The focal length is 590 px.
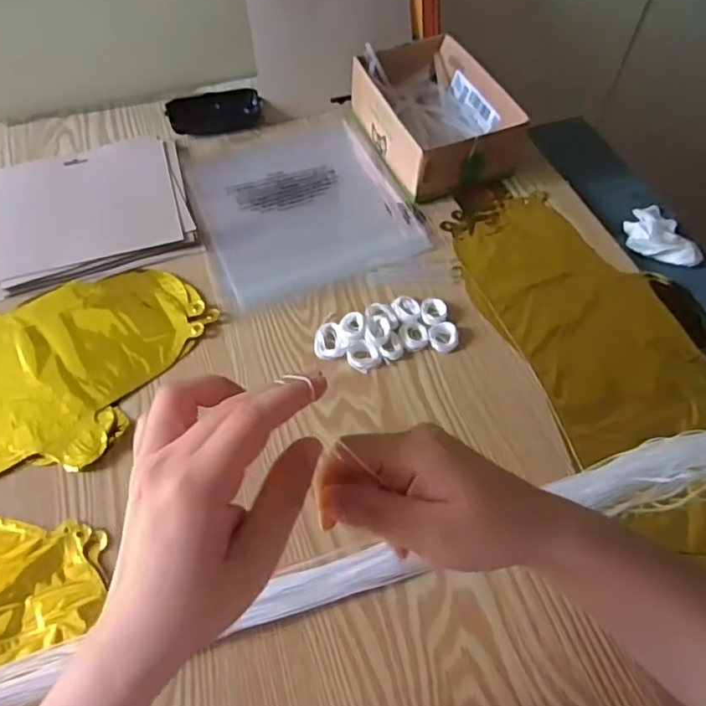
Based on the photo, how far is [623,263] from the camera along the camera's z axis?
1.962ft

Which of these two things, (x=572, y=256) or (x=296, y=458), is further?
(x=572, y=256)

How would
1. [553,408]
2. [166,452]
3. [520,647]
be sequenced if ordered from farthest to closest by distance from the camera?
[553,408] > [520,647] > [166,452]

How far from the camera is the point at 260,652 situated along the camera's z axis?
402 millimetres

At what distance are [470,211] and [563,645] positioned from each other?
1.368 feet

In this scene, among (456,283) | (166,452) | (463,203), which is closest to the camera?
(166,452)

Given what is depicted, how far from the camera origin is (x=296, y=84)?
700 mm

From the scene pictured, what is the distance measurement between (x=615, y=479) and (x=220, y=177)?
0.489 meters

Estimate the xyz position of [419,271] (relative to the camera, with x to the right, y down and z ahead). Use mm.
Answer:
(65, -81, 587)

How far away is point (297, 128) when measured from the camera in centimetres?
71.1

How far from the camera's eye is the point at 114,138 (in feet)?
2.289

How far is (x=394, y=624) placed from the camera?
16.30 inches

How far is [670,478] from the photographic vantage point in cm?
45.1

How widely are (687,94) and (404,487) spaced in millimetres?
1488

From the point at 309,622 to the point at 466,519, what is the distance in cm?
20.2

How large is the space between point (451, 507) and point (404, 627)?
7.54 inches

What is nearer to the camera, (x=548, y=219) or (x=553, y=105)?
(x=548, y=219)

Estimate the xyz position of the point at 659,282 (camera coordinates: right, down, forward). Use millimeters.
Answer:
(301, -70, 601)

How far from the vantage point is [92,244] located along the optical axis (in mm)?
592

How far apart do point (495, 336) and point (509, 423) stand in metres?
0.089

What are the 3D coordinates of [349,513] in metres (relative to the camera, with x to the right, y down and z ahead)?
(-0.002, 0.070, 0.264)

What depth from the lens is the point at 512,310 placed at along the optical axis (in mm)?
562

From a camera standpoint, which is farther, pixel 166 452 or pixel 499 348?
pixel 499 348
